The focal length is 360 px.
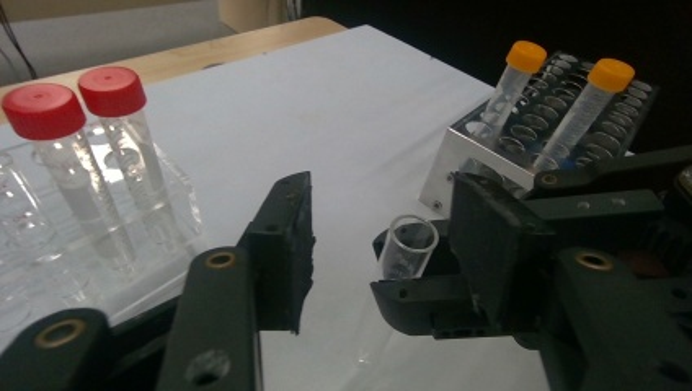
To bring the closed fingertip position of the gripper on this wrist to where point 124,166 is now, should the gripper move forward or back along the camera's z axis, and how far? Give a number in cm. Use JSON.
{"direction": "forward", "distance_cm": 4.7}

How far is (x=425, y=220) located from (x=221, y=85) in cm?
31.6

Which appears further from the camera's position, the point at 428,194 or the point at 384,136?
the point at 384,136

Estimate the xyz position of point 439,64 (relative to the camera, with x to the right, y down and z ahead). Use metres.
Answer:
(0.131, -0.183, 0.491)

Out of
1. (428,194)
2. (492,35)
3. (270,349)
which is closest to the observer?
(270,349)

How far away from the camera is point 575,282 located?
2.32 inches

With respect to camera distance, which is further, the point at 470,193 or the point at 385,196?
the point at 385,196

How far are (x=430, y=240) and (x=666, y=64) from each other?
852 millimetres

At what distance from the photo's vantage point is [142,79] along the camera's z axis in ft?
1.31

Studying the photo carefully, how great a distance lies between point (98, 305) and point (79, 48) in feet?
6.79

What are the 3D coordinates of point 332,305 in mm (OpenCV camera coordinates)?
(-8, 68, 220)

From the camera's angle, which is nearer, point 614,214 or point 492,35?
point 614,214

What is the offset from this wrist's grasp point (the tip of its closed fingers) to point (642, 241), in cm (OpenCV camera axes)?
(8.8, 1.3, 0.4)

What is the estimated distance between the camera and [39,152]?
0.13m

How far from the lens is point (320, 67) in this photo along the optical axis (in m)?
0.43

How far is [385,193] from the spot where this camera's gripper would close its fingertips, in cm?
18.8

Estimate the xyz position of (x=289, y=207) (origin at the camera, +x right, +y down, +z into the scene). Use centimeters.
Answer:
(-1.4, 0.3, 8.7)

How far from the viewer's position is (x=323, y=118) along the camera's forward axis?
0.36m

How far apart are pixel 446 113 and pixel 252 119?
214mm

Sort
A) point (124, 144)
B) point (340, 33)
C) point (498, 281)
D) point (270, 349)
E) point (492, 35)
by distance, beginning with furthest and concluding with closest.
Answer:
point (492, 35) → point (340, 33) → point (270, 349) → point (124, 144) → point (498, 281)

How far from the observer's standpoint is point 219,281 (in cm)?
6.5

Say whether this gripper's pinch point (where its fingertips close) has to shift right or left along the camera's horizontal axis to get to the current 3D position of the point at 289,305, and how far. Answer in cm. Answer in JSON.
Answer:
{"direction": "left", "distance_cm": 2.2}

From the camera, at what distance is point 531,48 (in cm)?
21.7

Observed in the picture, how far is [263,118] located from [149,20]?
2190 millimetres

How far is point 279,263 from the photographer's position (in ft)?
0.25

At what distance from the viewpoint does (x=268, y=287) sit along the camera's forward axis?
0.08m

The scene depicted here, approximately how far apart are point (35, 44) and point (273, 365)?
2218 millimetres
